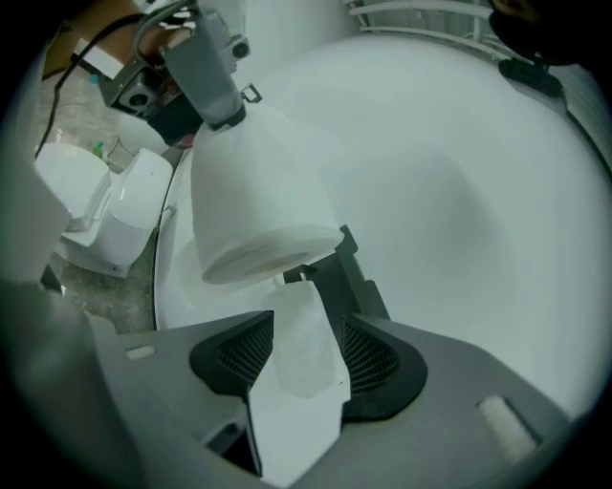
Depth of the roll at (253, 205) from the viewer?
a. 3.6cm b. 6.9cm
b
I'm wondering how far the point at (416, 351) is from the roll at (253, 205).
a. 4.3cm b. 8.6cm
b
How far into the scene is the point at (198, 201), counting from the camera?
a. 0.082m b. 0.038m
a
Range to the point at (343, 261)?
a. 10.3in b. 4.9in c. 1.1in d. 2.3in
b
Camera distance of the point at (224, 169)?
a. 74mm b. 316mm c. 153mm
a
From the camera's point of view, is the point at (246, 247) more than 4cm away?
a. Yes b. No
a
